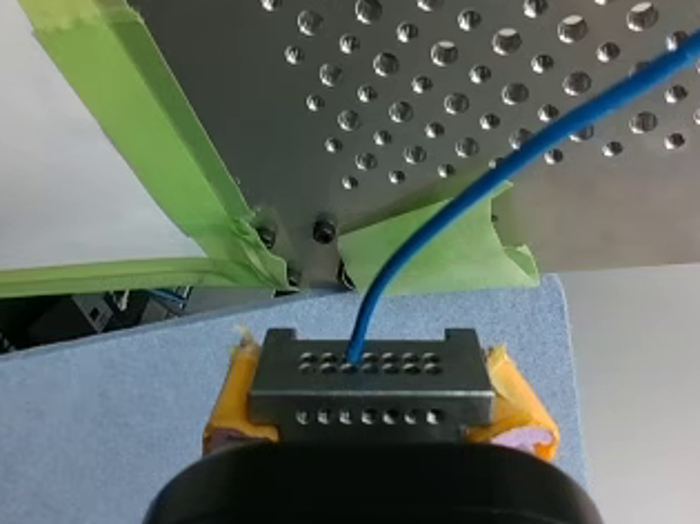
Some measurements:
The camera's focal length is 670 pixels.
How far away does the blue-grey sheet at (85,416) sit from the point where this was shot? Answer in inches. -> ~15.4 in.
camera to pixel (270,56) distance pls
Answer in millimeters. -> ~236 mm.
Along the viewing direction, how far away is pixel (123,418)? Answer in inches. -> ~15.4 in.
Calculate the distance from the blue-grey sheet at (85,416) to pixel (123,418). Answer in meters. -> ~0.022 m.
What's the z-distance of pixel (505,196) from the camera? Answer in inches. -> ~10.5 in.
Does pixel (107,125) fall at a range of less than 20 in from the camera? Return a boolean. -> True
